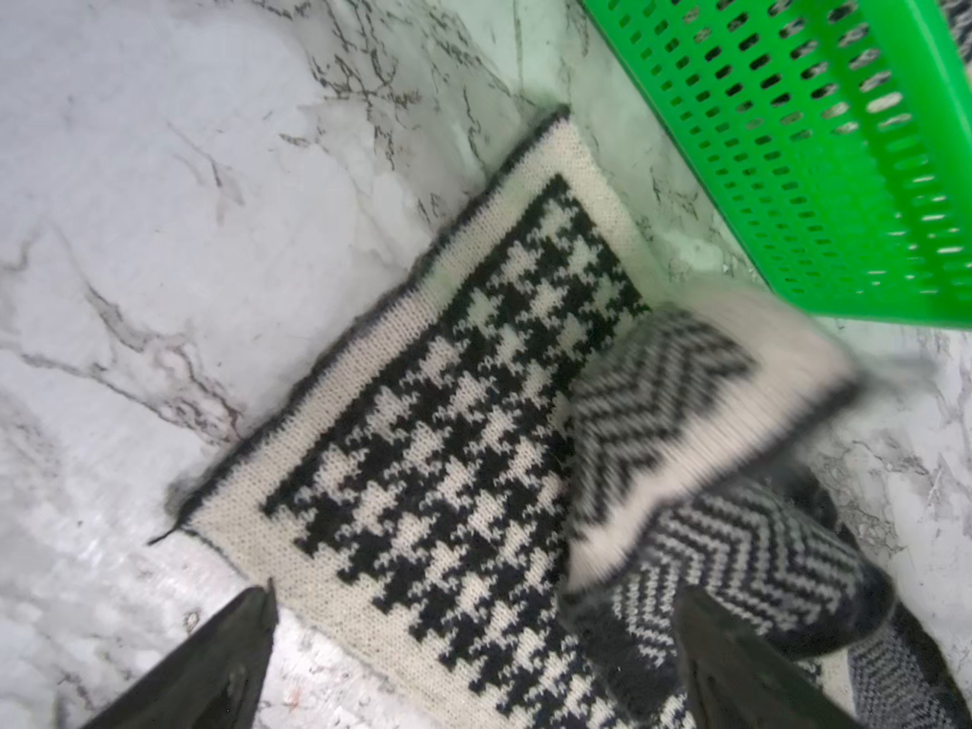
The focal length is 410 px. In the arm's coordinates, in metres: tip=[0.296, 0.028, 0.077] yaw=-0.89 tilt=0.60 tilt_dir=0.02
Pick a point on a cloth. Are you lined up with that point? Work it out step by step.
Cloth: pixel (392, 497)
Where the gripper would land if it went straight down: (398, 512)
Offset right in the picture ≈ -0.002 m
Offset up in the picture ≈ 0.005 m
Picture right, in the arm's axes = (cos(yaw), sin(yaw)) = (cos(-0.89), sin(-0.89)) = (0.629, -0.777)
Picture up, in the arm's axes = (-sin(yaw), cos(yaw)) = (0.777, 0.629)
Move = offset right × picture right + offset up × picture up = -0.002 × (0.629, -0.777) + 0.005 × (0.777, 0.629) = (0.003, 0.005) m
New position = tip + move = (0.296, 0.028) + (0.003, 0.005) = (0.299, 0.033) m
Length of the move = √(0.003² + 0.005²) = 0.006 m
Lined up (within 0.02 m)? 0.006 < 0.02, so yes
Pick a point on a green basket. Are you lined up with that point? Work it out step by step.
Green basket: pixel (842, 143)
Where the gripper would land if it went straight down: (398, 512)
Offset right in the picture ≈ 0.147 m
Offset up in the picture ≈ 0.127 m
Picture right, in the arm's axes = (cos(yaw), sin(yaw)) = (cos(-0.89), sin(-0.89)) = (0.629, -0.777)
Picture up, in the arm's axes = (-sin(yaw), cos(yaw)) = (0.777, 0.629)
Move = offset right × picture right + offset up × picture up = 0.147 × (0.629, -0.777) + 0.127 × (0.777, 0.629) = (0.191, -0.034) m
New position = tip + move = (0.296, 0.028) + (0.191, -0.034) = (0.487, -0.006) m
Length of the move = √(0.191² + (-0.034)²) = 0.194 m
Lined up (within 0.02 m)? 0.194 ≥ 0.02, so no
